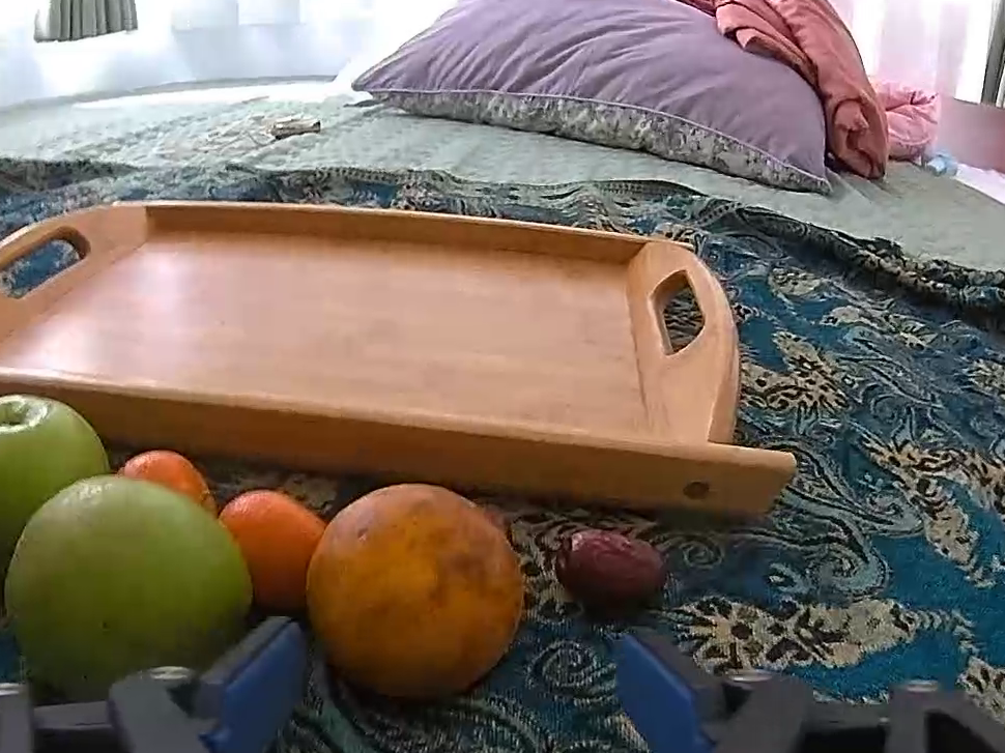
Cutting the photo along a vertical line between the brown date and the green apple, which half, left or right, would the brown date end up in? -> right
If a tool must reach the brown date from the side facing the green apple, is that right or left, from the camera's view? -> left
